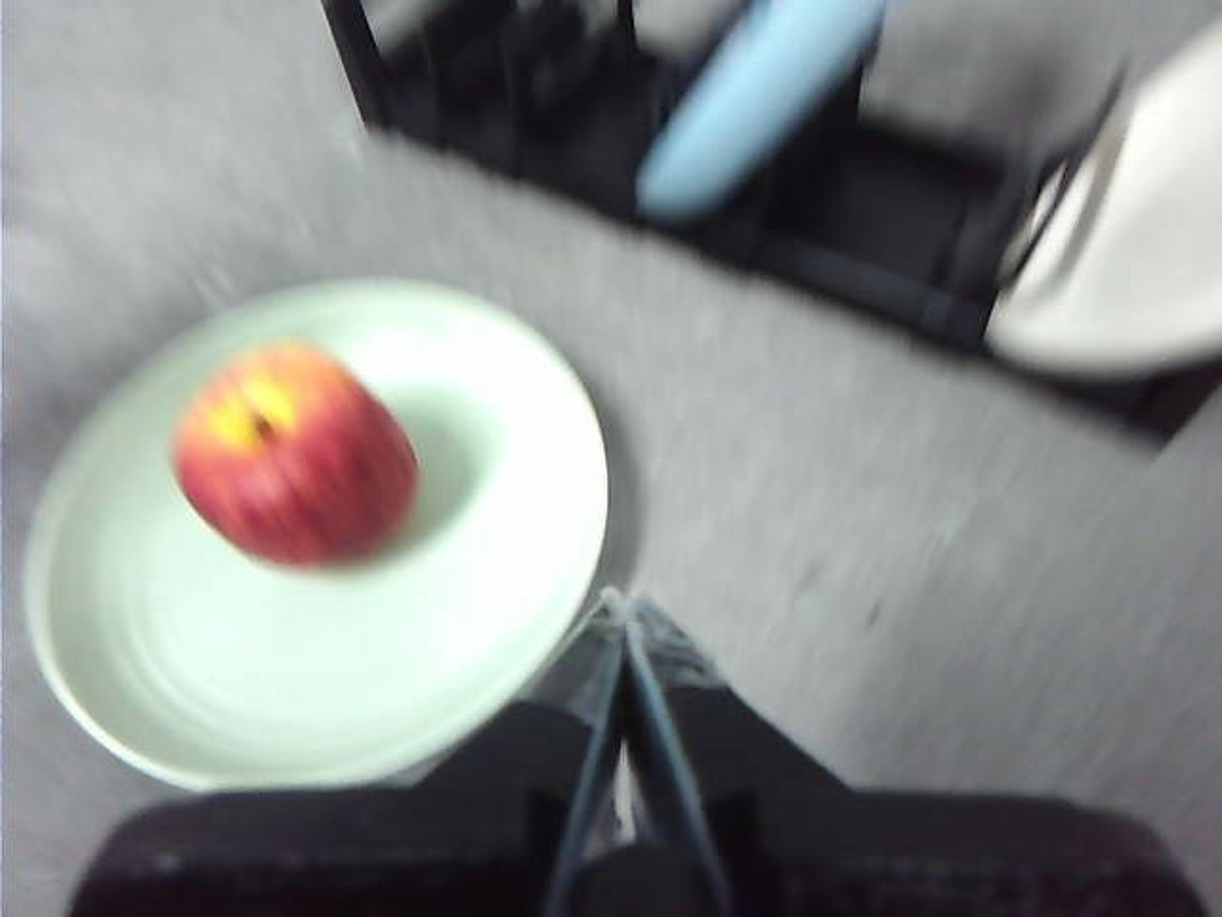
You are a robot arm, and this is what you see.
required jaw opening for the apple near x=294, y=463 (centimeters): 7.6
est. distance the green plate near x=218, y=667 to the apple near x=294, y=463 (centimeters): 8.6
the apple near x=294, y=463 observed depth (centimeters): 25.7
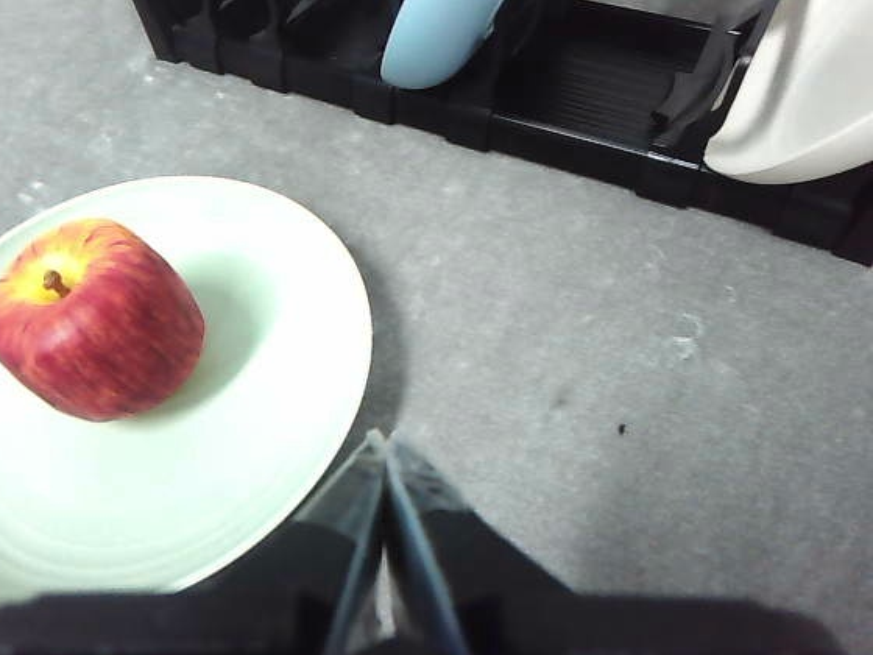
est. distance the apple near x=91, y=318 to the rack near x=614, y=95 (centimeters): 27.8
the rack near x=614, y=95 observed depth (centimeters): 36.4
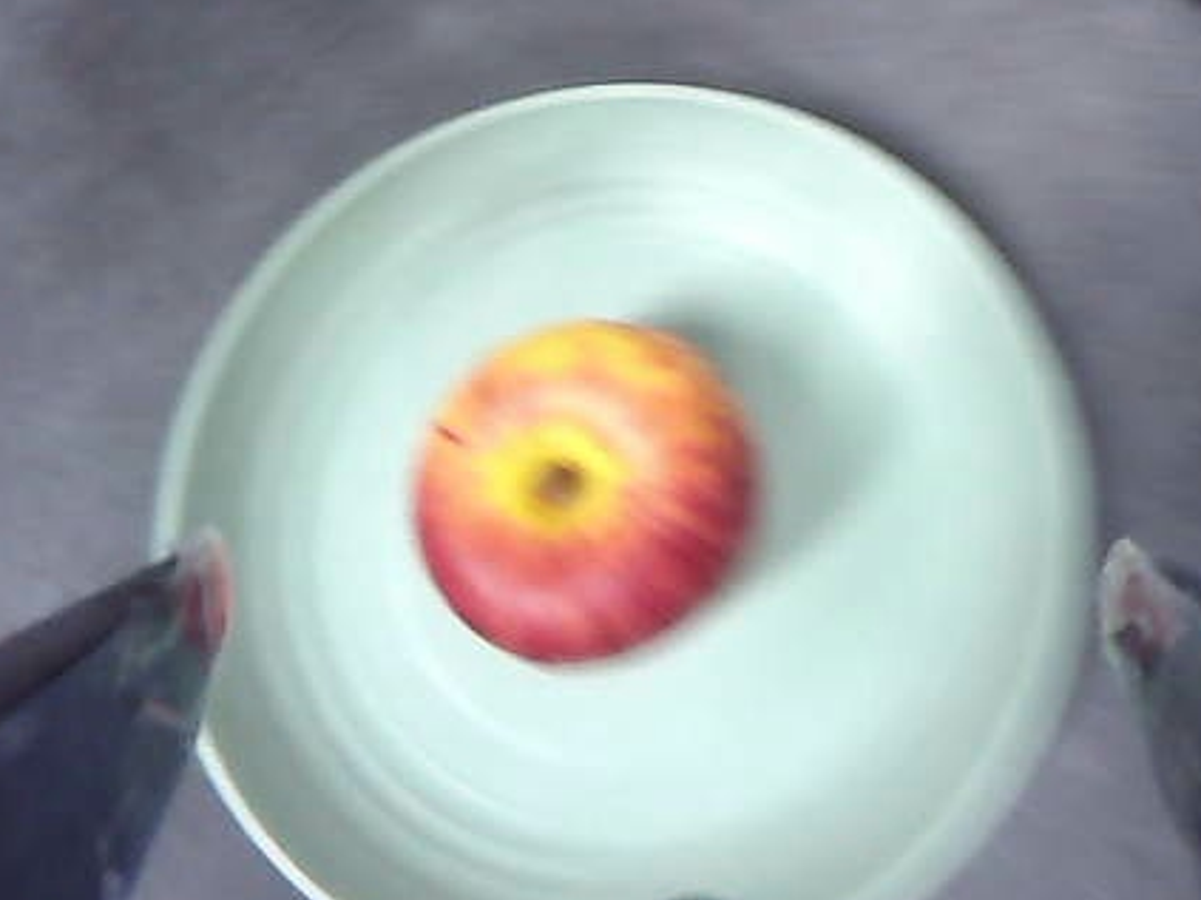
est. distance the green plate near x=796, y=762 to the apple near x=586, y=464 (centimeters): 10.0
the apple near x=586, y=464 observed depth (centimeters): 23.0
